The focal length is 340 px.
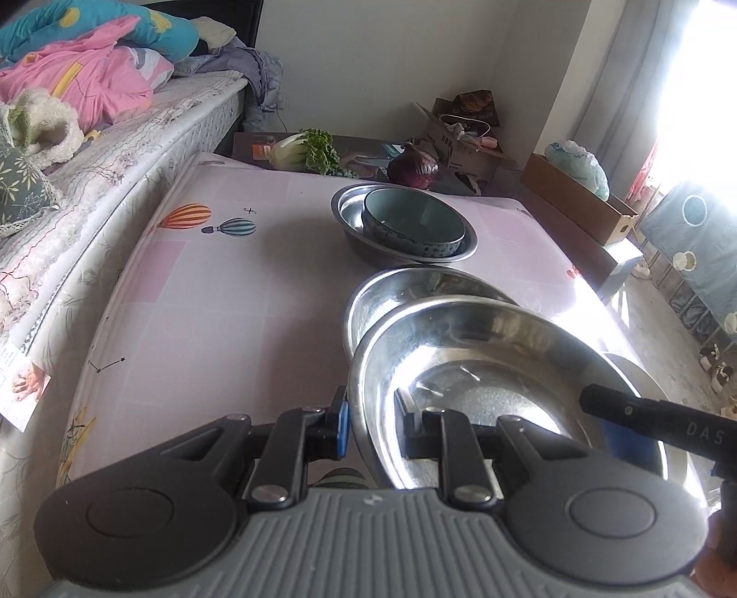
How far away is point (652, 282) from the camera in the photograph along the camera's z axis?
1.87m

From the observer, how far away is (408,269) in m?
0.32

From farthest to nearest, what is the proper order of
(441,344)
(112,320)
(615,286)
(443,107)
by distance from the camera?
(443,107), (615,286), (112,320), (441,344)

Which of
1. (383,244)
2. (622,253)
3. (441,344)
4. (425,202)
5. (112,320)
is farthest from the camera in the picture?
(622,253)

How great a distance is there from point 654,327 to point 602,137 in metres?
1.07

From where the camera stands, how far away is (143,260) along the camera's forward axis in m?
0.30

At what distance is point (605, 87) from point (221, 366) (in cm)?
180.9

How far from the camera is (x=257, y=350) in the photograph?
0.856ft

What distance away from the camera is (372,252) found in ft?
1.11

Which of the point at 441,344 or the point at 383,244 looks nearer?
the point at 441,344

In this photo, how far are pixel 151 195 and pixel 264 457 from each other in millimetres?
638

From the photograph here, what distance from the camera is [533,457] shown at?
2.74 inches

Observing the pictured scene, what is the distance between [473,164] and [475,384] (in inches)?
64.40

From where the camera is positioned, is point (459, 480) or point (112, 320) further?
point (112, 320)

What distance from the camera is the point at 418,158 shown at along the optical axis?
2.011 feet

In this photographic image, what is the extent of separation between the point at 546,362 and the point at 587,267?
3.031 ft

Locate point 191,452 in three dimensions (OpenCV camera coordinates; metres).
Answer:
(-0.046, 0.035, 0.073)

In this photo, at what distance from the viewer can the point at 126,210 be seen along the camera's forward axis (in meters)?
0.42

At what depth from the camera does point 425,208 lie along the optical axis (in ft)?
1.29

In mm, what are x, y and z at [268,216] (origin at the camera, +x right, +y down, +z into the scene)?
(-128, -121, 399)

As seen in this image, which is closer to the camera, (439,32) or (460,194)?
(460,194)

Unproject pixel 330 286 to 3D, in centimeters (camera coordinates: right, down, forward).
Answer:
(-4.0, -2.7, 33.2)

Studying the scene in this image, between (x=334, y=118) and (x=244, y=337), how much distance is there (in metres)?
1.76
